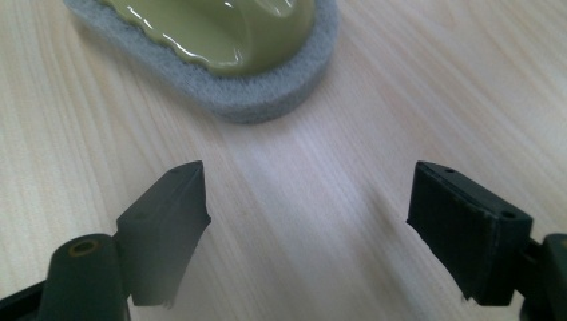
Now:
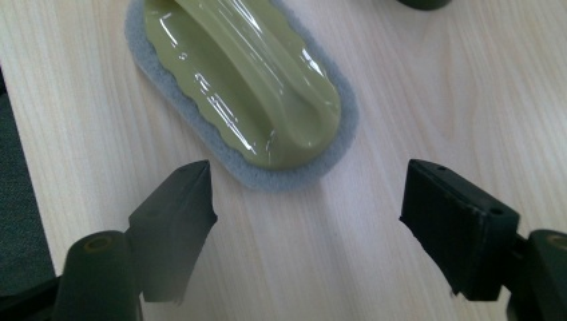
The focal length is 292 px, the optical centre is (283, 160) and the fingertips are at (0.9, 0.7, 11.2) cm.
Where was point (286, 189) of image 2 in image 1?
[270, 93]
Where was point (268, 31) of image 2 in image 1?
out of view
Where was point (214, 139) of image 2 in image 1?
[169, 60]
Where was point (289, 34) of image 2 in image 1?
out of view
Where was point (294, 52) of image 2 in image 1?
out of view
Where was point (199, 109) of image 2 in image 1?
[144, 29]
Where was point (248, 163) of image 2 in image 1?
[215, 76]
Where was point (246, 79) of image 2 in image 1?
out of view
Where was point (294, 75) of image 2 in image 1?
out of view
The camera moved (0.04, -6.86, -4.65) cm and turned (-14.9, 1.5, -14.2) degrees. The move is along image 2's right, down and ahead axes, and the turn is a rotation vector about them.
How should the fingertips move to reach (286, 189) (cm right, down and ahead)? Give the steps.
Same point in image 1: (270, 93)
Lens distortion: small
Without the rotation = (270, 93) rotated by (14.9, -1.5, 14.2) degrees = (289, 4)
Parallax in y = 4 - 189 = -185 px
Pixels from centre = 4 - 160 = -156 px
Depth = (focal length × move down - pixels from centre × move ahead) / parallax = (292 × (-6.86) - (-156) × (-4.65)) / (-185) = (-2003.12 - 725.4) / (-185) = -2728.52 / (-185) = 14.7 cm
Right of the camera = (x - centre x) × depth / focal length = (286 - 283) × 14.7 / 292 = 0.2 cm
Down from the camera = (y - centre y) × depth / focal length = (189 - 160) × 14.7 / 292 = 1.5 cm
From the fingertips = (right, down, depth) - fingertips = (0.2, 1.5, 14.7) - (0.9, 0.7, 11.2) = (-0.7, 0.8, 3.5) cm
Between the fingers? no
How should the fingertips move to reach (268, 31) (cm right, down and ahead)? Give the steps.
Same point in image 1: out of view, so can't triangulate
Estimated depth ≈ 13.8 cm
Right of the camera = (x - centre x) × depth / focal length = (268 - 283) × 13.8 / 292 = -0.7 cm
Down from the camera = (y - centre y) × depth / focal length = (31 - 160) × 13.8 / 292 = -6.1 cm
From the fingertips = (right, down, depth) - fingertips = (-0.7, -6.1, 13.8) - (0.9, 0.7, 11.2) = (-1.6, -6.8, 2.6) cm
Between the fingers? no
